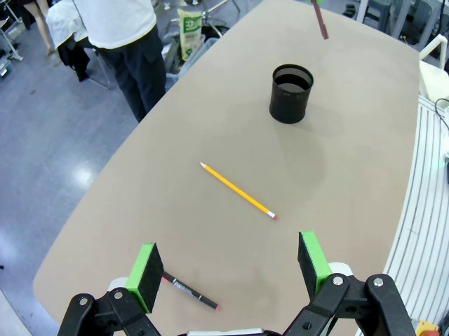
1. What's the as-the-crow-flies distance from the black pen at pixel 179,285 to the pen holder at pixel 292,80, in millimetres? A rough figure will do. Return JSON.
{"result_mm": 460}
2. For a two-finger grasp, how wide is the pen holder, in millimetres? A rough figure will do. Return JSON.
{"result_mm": 73}
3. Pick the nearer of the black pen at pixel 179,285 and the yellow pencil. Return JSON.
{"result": "black pen"}
